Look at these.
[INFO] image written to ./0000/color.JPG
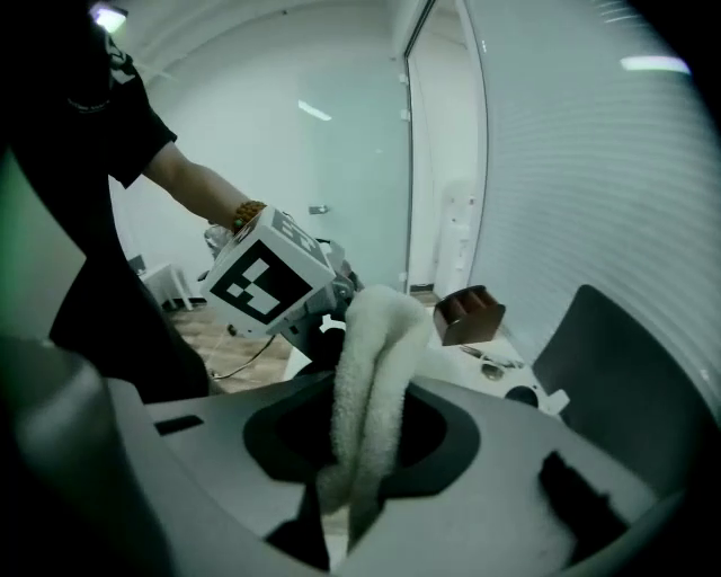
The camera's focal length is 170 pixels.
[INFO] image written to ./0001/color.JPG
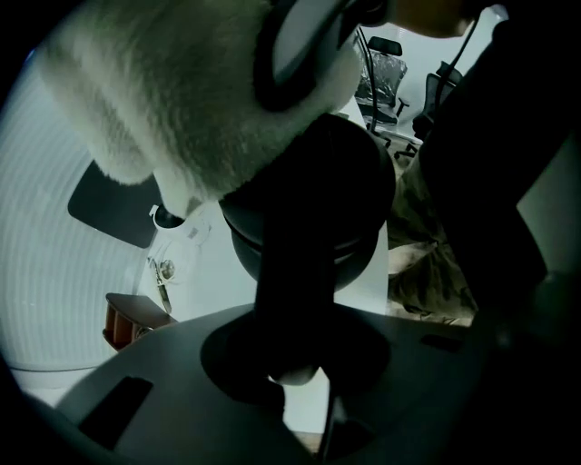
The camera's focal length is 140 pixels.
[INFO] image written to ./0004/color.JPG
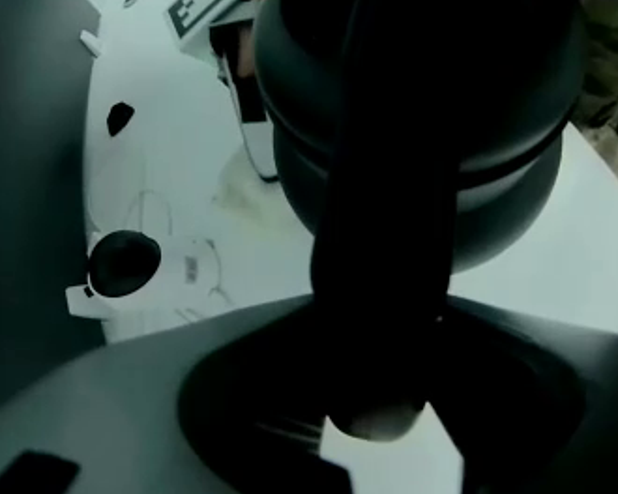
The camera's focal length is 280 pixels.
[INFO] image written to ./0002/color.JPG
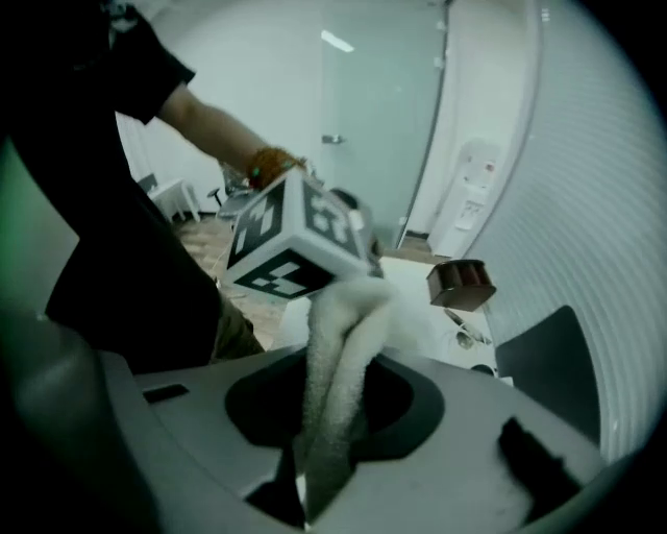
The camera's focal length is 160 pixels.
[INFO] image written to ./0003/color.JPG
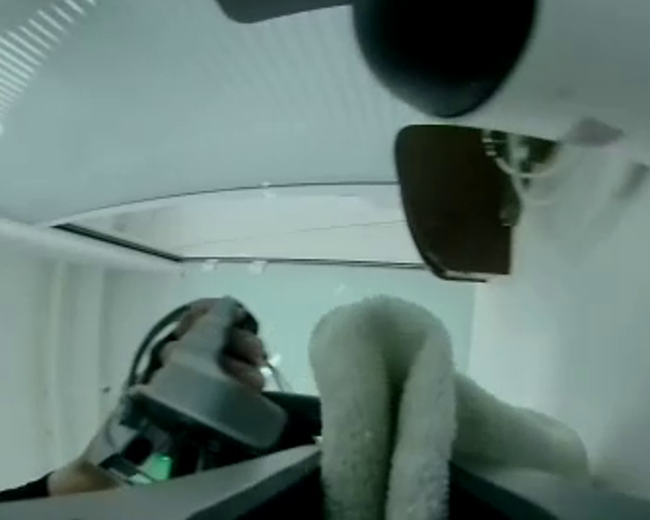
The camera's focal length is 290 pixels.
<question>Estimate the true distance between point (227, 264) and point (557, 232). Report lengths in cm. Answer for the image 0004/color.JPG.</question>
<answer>Roughly 31.9 cm.</answer>
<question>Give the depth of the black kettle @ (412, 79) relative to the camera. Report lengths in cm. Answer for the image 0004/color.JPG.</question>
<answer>Roughly 5.4 cm.</answer>
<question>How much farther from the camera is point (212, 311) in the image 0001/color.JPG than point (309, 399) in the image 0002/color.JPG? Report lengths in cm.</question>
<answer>15.1 cm.</answer>
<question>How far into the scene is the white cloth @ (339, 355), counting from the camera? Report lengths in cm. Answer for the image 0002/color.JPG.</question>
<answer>Roughly 8.5 cm.</answer>
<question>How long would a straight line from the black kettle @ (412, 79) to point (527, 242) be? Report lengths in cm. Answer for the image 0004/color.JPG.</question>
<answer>Roughly 23.0 cm.</answer>
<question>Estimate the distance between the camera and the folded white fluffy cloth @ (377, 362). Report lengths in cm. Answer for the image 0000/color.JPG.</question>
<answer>Roughly 9.0 cm.</answer>
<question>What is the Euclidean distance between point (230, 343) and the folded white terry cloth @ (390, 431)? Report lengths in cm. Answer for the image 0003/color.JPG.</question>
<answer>Roughly 11.3 cm.</answer>
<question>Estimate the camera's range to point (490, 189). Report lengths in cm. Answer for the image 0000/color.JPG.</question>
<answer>Roughly 43.0 cm.</answer>
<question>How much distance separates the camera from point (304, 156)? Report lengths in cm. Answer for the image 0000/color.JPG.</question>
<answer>Roughly 103.0 cm.</answer>
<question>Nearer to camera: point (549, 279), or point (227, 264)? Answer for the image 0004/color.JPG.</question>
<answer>Point (549, 279).</answer>
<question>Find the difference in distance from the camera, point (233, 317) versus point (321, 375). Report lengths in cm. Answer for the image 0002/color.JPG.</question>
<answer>Roughly 26.9 cm.</answer>
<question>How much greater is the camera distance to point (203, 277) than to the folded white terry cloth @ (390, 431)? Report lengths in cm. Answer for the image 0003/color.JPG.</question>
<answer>Roughly 165.3 cm.</answer>
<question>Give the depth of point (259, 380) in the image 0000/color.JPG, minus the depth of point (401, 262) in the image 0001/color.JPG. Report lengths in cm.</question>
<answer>25.5 cm.</answer>
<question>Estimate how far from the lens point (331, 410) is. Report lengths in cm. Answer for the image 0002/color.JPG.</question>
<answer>Roughly 7.3 cm.</answer>
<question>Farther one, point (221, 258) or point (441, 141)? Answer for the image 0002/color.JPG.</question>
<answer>Point (221, 258).</answer>
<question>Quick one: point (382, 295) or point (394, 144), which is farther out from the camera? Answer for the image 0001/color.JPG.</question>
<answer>Point (394, 144).</answer>
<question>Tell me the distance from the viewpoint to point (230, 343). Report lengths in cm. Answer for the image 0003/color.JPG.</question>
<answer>Roughly 16.5 cm.</answer>
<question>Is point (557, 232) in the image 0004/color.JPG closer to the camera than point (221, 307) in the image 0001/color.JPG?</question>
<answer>Yes.</answer>
